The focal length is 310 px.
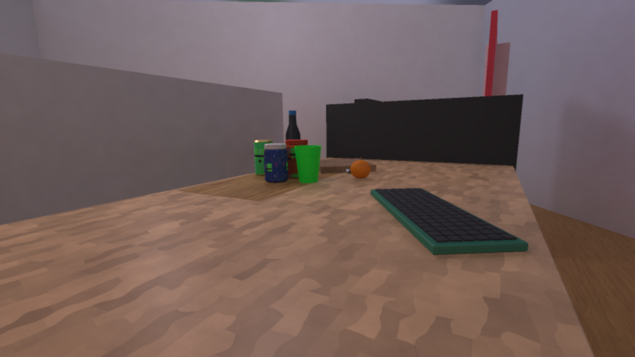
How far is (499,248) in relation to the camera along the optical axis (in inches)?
15.98

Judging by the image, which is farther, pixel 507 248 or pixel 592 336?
pixel 592 336

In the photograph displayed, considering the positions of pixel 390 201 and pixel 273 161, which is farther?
pixel 273 161

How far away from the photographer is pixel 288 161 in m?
0.985

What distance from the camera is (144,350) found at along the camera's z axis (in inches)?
9.33

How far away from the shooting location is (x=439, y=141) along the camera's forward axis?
4.456 ft

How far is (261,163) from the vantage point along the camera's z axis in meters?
1.052

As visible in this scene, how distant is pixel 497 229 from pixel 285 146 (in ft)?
2.055

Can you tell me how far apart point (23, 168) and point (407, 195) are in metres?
0.988

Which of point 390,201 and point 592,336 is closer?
point 390,201

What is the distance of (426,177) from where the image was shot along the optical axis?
0.992m

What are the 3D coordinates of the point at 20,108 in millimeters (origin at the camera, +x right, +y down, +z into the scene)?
(-773, -182, 793)

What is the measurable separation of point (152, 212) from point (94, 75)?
0.605 metres

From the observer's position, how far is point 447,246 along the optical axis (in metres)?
0.401

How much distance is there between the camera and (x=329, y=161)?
1264 mm

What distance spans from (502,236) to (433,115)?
103.2 centimetres

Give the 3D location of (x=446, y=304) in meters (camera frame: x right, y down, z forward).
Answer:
(0.124, 0.121, 0.292)
